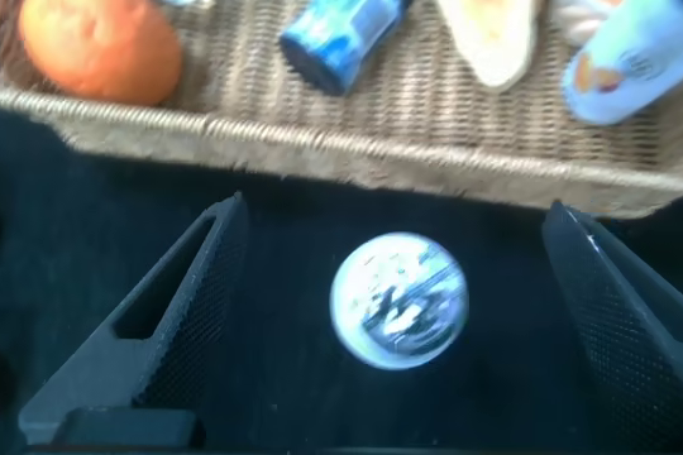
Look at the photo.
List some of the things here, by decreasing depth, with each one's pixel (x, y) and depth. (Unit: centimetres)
- beige bread slice: [497, 39]; 22.9 cm
- blue can: [328, 46]; 22.3 cm
- orange fruit: [115, 51]; 20.8 cm
- gray round object: [400, 300]; 10.8 cm

